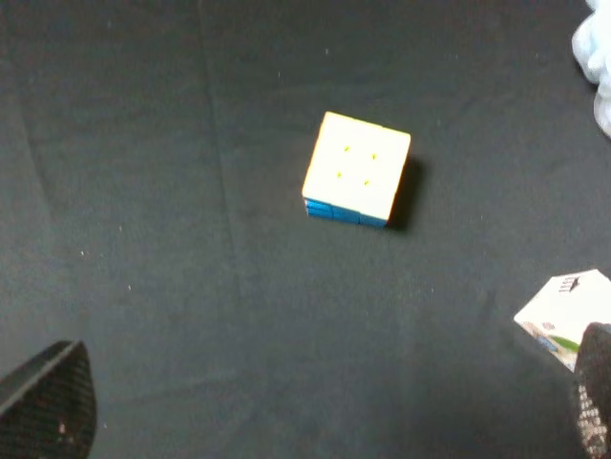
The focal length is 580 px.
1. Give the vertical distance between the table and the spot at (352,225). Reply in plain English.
It's 0 millimetres up.
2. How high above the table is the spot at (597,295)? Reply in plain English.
It's 62 millimetres up.
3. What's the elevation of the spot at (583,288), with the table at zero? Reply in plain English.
It's 59 millimetres up.
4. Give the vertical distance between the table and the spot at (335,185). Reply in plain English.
Its height is 50 millimetres.
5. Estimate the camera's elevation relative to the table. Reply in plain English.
The camera is at 408 millimetres.
